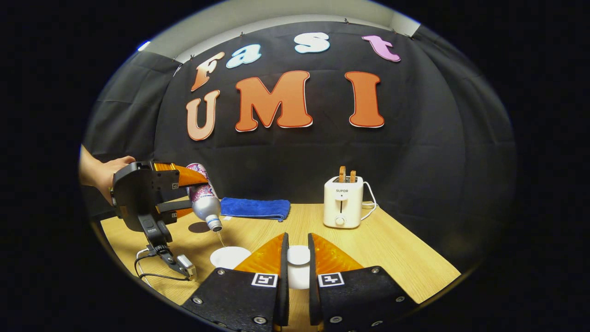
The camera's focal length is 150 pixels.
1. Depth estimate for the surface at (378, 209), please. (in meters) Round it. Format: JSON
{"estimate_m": 0.51}
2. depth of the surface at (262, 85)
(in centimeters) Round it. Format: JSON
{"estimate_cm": 57}
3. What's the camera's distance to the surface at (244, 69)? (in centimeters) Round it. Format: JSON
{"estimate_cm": 58}
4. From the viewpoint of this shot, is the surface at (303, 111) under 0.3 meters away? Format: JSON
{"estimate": false}
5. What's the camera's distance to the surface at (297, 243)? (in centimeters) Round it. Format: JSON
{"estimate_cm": 35}
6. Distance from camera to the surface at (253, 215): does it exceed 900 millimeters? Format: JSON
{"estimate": false}
